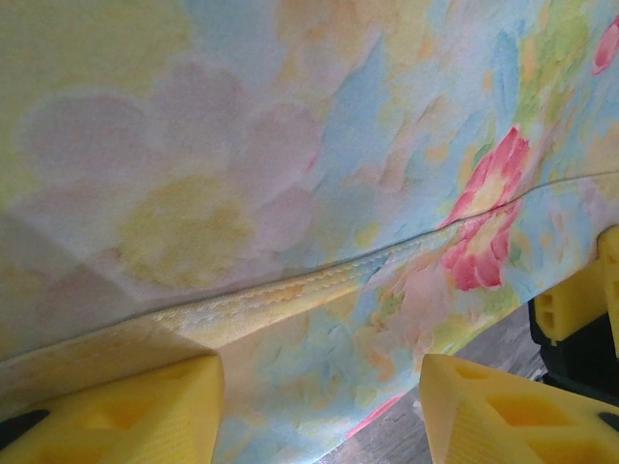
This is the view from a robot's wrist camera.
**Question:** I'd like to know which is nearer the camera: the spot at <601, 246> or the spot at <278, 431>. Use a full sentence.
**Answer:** Measured from the camera, the closer of the spot at <601, 246> and the spot at <278, 431> is the spot at <278, 431>.

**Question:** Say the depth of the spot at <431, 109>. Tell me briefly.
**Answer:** The depth of the spot at <431, 109> is 9.4 cm.

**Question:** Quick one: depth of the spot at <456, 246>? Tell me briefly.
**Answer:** The spot at <456, 246> is at a depth of 12.8 cm.

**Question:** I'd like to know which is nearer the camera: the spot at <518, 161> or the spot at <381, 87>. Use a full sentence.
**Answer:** Out of the spot at <518, 161> and the spot at <381, 87>, closest to the camera is the spot at <381, 87>.

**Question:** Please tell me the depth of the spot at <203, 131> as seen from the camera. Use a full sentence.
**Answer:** The spot at <203, 131> has a depth from the camera of 6.4 cm.

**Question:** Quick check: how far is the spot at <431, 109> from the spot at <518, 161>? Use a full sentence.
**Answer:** The real-world distance between the spot at <431, 109> and the spot at <518, 161> is approximately 5.4 cm.

